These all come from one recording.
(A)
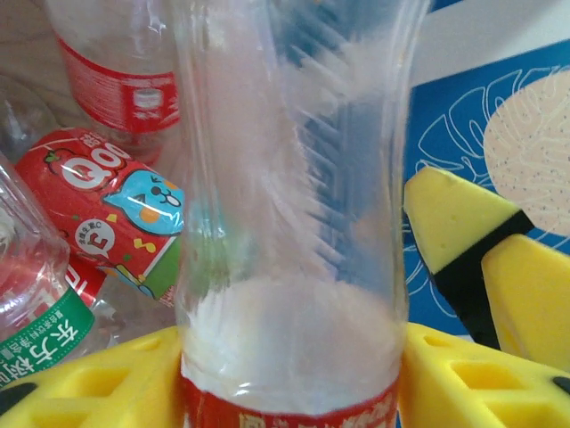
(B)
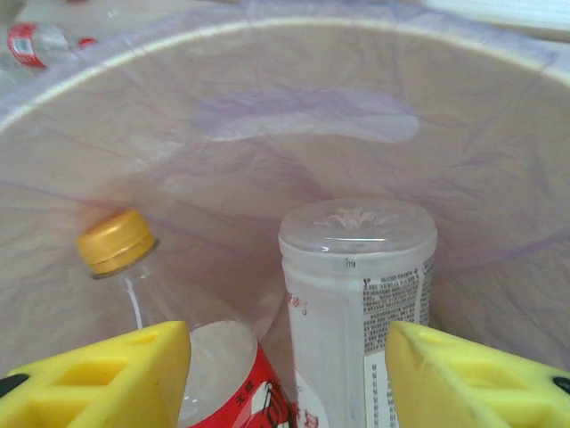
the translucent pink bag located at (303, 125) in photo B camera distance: 14.8 cm.
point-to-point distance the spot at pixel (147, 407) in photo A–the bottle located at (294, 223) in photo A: 4.5 cm.
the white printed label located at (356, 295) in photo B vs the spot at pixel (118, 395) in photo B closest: The spot at pixel (118, 395) in photo B.
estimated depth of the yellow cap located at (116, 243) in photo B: 15.4 cm.
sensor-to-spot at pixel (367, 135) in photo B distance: 13.3 cm.
